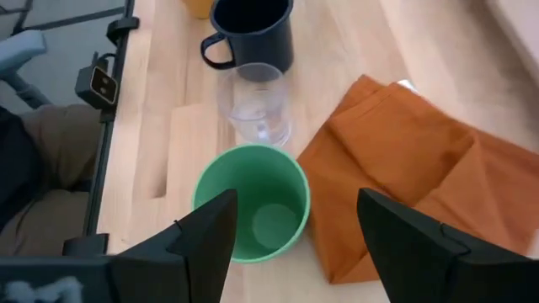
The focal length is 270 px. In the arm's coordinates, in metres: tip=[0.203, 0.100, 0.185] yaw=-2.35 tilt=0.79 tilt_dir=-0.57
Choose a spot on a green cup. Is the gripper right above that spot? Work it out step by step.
Green cup: at (252, 202)
Going straight down, the gripper lands at: (318, 241)
Gap right in the picture ≈ -0.066 m
Gap up in the picture ≈ 0.041 m
Picture right, in the arm's axes = (cos(yaw), sin(yaw)) = (cos(-2.35), sin(-2.35)) = (-0.703, -0.711)
Picture up, in the arm's axes = (-sin(yaw), cos(yaw)) = (0.711, -0.703)
Move = gap right × picture right + gap up × picture up = -0.066 × (-0.703, -0.711) + 0.041 × (0.711, -0.703) = (0.076, 0.018) m
Goal = tip + move = (0.203, 0.100) + (0.076, 0.018) = (0.279, 0.118) m
Distance to move = √(0.076² + 0.018²) = 0.078 m
Lined up (within 0.02 m)? 0.078 ≥ 0.02, so no
